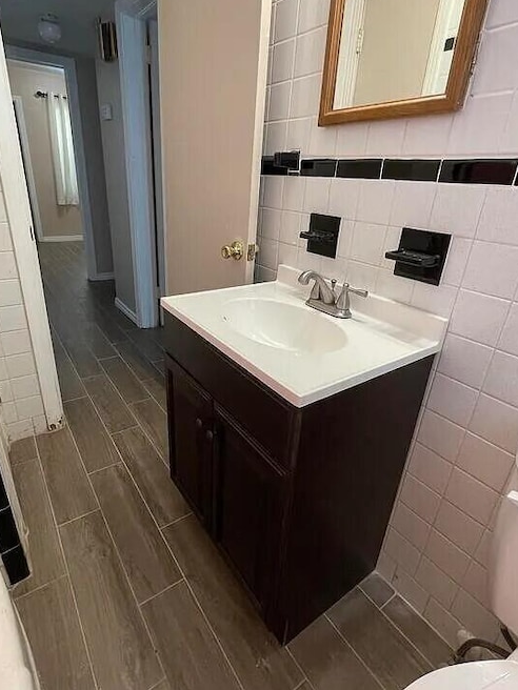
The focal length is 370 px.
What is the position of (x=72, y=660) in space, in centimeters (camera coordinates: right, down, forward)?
(-50, 84, 99)

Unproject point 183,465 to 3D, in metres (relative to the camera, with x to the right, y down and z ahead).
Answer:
(-0.27, 0.42, 1.30)

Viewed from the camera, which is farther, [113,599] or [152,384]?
[152,384]

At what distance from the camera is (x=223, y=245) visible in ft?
4.46

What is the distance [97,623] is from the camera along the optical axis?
42.2 inches

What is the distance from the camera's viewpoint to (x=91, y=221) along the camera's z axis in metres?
3.59

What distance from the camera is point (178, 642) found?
3.43ft

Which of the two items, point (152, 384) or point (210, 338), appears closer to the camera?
point (210, 338)

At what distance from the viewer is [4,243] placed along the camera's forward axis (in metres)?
1.39

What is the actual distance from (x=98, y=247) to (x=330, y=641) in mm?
3779

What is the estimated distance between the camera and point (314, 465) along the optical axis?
80cm

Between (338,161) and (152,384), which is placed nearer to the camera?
(338,161)

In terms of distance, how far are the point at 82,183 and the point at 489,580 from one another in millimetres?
4001

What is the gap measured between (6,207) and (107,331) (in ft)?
4.95

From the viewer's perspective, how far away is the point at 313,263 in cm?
122

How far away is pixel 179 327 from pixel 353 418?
0.55 metres

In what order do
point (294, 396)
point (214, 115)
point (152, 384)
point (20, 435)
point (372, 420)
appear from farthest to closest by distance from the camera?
point (152, 384) → point (20, 435) → point (214, 115) → point (372, 420) → point (294, 396)

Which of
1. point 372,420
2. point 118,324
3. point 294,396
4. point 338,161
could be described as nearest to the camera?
point 294,396

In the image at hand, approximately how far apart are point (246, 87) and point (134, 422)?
154cm

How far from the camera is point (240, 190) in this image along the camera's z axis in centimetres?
123

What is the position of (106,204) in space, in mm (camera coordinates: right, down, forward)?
(-1524, -1411, 3565)

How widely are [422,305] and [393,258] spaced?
144 mm

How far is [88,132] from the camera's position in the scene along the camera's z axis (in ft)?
10.8
